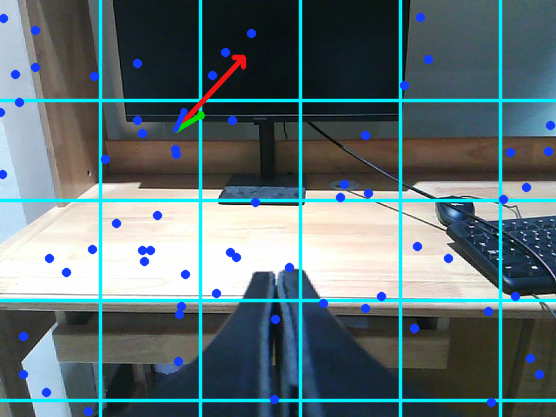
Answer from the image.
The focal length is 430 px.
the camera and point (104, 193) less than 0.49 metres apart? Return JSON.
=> {"estimate": false}
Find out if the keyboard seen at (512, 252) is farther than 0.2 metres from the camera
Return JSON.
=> {"estimate": true}
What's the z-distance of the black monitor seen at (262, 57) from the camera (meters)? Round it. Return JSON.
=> {"estimate_m": 0.81}
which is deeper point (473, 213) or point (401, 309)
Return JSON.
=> {"estimate": "point (473, 213)"}
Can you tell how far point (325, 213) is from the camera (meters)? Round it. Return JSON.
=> {"estimate_m": 0.80}
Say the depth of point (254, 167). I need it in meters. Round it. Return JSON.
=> {"estimate_m": 1.03}
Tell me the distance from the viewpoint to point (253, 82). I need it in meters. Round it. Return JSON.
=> {"estimate_m": 0.83}
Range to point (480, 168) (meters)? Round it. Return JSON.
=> {"estimate_m": 1.03}
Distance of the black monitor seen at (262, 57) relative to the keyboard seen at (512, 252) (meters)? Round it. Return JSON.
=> {"estimate_m": 0.54}
